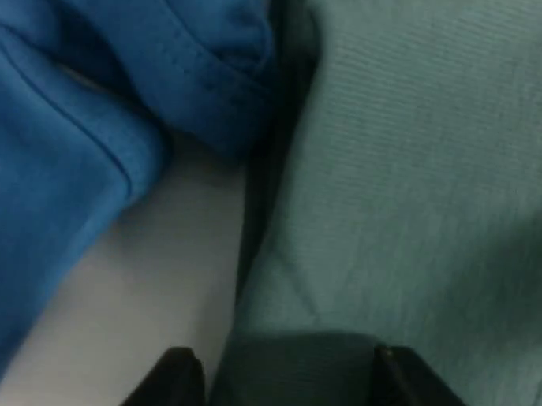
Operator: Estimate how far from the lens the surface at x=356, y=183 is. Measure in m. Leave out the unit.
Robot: 0.111
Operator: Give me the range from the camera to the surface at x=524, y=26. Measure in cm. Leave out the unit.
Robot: 11.4
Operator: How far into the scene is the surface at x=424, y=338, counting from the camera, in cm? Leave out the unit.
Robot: 11.7
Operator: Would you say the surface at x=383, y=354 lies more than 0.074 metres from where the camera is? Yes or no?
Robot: yes
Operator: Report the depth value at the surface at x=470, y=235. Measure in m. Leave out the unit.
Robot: 0.117
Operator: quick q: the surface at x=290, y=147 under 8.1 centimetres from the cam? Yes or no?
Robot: no
